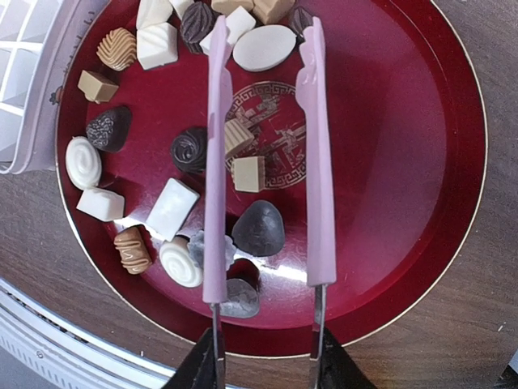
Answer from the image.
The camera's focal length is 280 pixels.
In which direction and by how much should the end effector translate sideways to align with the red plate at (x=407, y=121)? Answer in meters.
About 0.098 meters to the right.
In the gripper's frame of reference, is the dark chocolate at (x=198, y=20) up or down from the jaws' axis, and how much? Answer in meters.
You'd move 0.128 meters up.
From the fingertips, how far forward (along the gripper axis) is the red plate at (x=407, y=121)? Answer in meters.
0.112 meters ahead.
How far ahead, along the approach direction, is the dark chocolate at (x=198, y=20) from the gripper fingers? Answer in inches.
I'd say 4.6 inches.
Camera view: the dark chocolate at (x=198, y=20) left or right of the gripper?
The answer is left.
